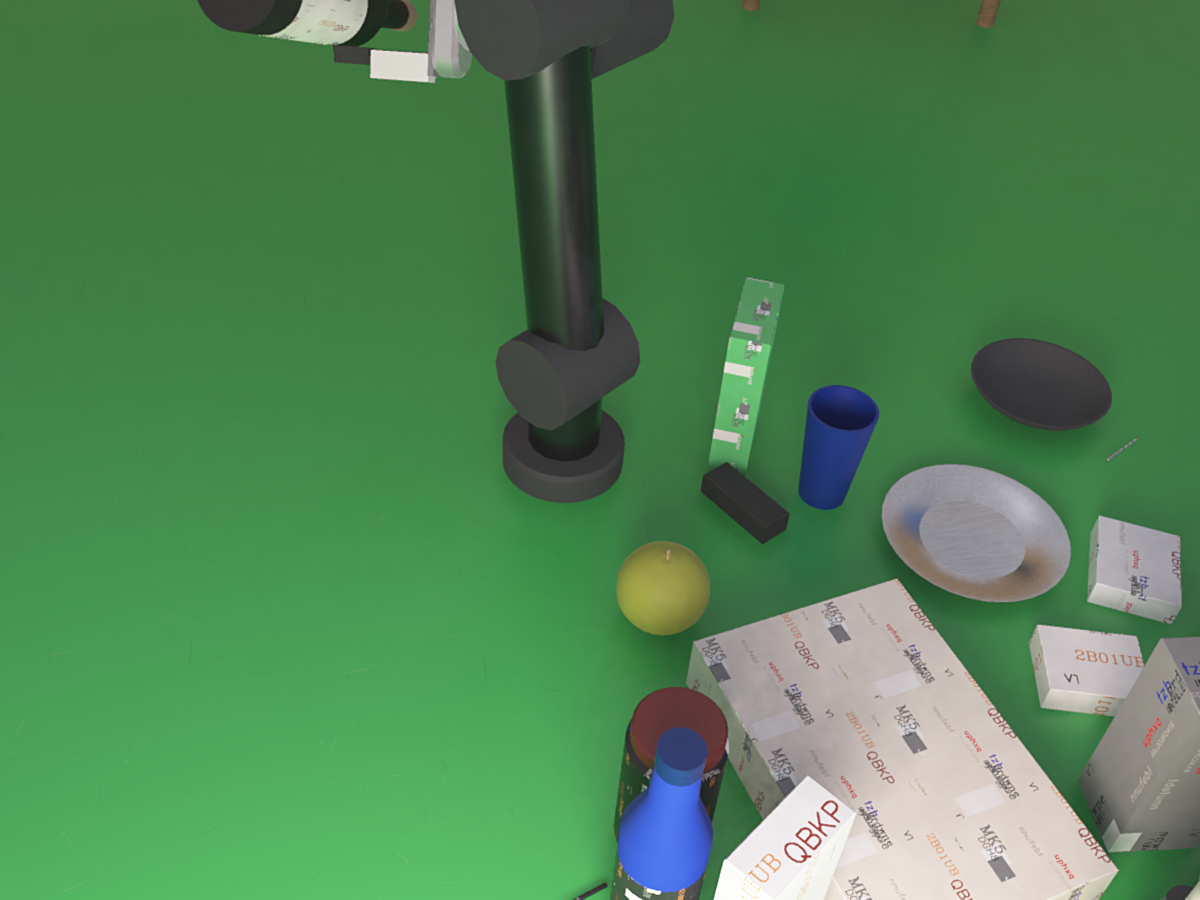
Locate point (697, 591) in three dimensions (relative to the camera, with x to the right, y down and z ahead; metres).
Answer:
(0.082, 0.118, 1.064)

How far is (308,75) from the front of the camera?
1786 millimetres

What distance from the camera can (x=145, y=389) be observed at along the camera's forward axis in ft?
4.236

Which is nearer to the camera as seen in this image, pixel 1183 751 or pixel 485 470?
pixel 1183 751

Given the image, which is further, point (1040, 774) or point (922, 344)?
point (922, 344)

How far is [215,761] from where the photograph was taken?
38.82 inches

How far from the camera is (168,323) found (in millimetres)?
1370

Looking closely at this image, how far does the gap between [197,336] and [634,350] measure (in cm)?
50.3

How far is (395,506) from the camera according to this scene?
1.195 metres

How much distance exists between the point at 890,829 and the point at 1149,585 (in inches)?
15.65

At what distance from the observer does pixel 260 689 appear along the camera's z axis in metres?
1.037

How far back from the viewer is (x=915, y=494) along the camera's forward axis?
1.233 meters

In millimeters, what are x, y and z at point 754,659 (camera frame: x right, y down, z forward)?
(124, 168, 1018)

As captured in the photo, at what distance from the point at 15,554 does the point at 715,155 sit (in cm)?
100.7

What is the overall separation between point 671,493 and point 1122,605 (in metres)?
0.423

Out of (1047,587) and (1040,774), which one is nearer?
(1040,774)

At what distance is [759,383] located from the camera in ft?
3.819
